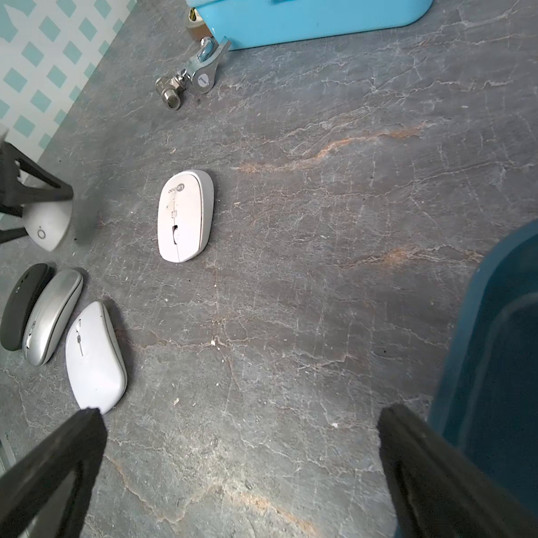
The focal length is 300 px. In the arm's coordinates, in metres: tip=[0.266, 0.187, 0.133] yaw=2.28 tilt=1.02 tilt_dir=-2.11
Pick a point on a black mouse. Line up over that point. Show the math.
Black mouse: pixel (36, 275)
Spot straight below the gripper: (332, 430)
Offset right in the picture: about -0.363 m
Offset up in the picture: about 0.168 m
Picture right, in the arm's axes = (cos(yaw), sin(yaw)) = (cos(2.28), sin(2.28)) = (-0.651, 0.759)
Picture up, in the arm's axes = (-sin(yaw), cos(yaw)) = (-0.759, -0.651)
Move = offset right * picture right + offset up * picture up = -0.363 * (-0.651, 0.759) + 0.168 * (-0.759, -0.651) = (0.109, -0.385) m
Target = tip + move = (0.266, 0.187) + (0.109, -0.385) = (0.375, -0.198) m
Length of the move = sqrt(0.109^2 + (-0.385)^2) = 0.400 m
Lined up to begin with (within 0.02 m)? 0.400 >= 0.02, so no
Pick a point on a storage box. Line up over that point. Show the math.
Storage box: pixel (254, 23)
Spot straight below the gripper: (332, 430)
Offset right in the picture: about -0.025 m
Offset up in the picture: about 0.379 m
Picture right, in the arm's axes = (cos(yaw), sin(yaw)) = (cos(2.28), sin(2.28)) = (-0.651, 0.759)
Picture up, in the arm's axes = (-sin(yaw), cos(yaw)) = (-0.759, -0.651)
Move = offset right * picture right + offset up * picture up = -0.025 * (-0.651, 0.759) + 0.379 * (-0.759, -0.651) = (-0.271, -0.266) m
Target = tip + move = (0.266, 0.187) + (-0.271, -0.266) = (-0.005, -0.079) m
Length of the move = sqrt((-0.271)^2 + (-0.266)^2) = 0.380 m
Lined up to begin with (within 0.02 m)? 0.380 >= 0.02, so no
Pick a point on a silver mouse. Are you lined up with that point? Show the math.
Silver mouse: pixel (57, 299)
Spot straight below the gripper: (332, 430)
Offset right in the picture: about -0.300 m
Offset up in the picture: about 0.125 m
Picture right, in the arm's axes = (cos(yaw), sin(yaw)) = (cos(2.28), sin(2.28)) = (-0.651, 0.759)
Picture up, in the arm's axes = (-sin(yaw), cos(yaw)) = (-0.759, -0.651)
Move = offset right * picture right + offset up * picture up = -0.300 * (-0.651, 0.759) + 0.125 * (-0.759, -0.651) = (0.100, -0.309) m
Target = tip + move = (0.266, 0.187) + (0.100, -0.309) = (0.366, -0.122) m
Length of the move = sqrt(0.100^2 + (-0.309)^2) = 0.325 m
Lined up (within 0.02 m)? 0.325 >= 0.02, so no
